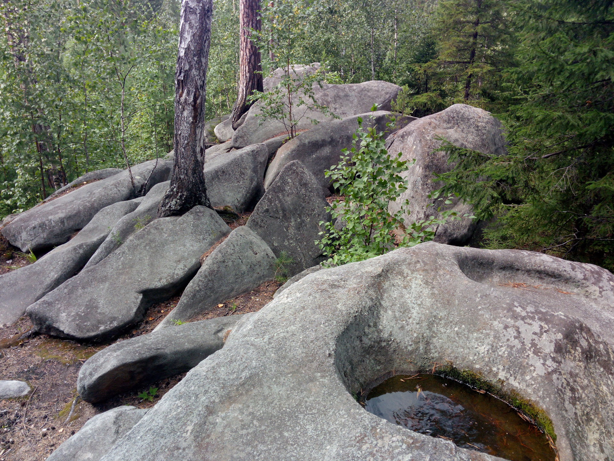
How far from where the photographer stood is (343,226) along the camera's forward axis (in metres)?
6.30

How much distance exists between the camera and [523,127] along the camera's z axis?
4.64m

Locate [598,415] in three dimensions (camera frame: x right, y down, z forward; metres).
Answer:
(1.73, 1.10, 2.25)

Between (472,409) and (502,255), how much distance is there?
1670 millimetres

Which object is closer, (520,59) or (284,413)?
(284,413)

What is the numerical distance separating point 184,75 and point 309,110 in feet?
15.0

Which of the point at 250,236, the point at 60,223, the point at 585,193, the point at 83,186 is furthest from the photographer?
the point at 83,186

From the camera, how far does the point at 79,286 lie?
571 cm

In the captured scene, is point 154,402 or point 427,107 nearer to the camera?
point 154,402

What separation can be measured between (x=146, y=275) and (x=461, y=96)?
425 inches

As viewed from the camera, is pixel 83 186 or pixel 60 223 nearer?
pixel 60 223

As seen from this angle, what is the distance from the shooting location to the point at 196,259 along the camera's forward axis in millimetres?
6039

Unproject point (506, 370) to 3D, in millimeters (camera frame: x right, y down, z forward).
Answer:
(1315, 923, 2500)

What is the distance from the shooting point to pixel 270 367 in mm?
2242

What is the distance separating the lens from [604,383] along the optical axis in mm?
2383

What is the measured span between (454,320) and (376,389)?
0.75 metres

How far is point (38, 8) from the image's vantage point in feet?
30.8

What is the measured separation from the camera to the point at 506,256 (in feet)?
11.9

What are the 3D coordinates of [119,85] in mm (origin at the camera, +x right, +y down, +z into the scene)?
(-5268, -4048, 10648)

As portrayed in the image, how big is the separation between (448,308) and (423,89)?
14.1 metres

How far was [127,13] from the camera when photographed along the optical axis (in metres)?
8.55

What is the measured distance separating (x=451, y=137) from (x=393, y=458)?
6.23 m

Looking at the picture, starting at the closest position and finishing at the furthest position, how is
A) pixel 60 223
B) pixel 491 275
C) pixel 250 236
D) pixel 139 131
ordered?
pixel 491 275 → pixel 250 236 → pixel 60 223 → pixel 139 131
